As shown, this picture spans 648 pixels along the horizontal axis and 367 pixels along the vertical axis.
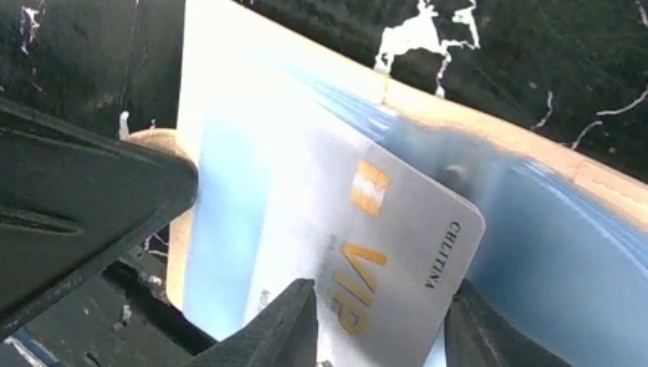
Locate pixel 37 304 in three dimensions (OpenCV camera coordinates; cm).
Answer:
(-6.2, 2.6, 14.4)

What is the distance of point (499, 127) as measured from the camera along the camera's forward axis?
131 millimetres

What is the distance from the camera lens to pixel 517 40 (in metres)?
0.12

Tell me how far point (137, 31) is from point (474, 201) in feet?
0.35

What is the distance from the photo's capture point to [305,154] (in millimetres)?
150

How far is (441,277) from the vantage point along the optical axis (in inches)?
5.25

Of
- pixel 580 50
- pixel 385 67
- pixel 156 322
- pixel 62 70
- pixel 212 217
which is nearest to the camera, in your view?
pixel 580 50

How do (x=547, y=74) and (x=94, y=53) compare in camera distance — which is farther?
(x=94, y=53)

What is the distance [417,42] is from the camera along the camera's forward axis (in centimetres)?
13.6

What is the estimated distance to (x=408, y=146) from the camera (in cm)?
13.7

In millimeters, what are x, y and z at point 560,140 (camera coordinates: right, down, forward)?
(48, -9, 126)

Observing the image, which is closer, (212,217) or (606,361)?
(606,361)

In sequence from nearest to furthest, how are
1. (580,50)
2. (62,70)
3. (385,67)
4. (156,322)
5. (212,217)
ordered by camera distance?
(580,50), (385,67), (212,217), (62,70), (156,322)

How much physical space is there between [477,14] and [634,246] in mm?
55

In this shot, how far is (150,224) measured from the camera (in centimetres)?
16.8

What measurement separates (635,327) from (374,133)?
0.07m

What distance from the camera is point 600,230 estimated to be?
118 mm

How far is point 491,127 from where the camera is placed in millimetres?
131

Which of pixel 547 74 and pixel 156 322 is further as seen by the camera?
pixel 156 322

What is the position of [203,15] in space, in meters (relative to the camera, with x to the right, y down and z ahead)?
(-0.028, -0.040, 0.159)

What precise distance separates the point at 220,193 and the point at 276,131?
0.03m

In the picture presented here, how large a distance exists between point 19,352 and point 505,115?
24.9cm

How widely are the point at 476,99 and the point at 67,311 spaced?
0.20 m
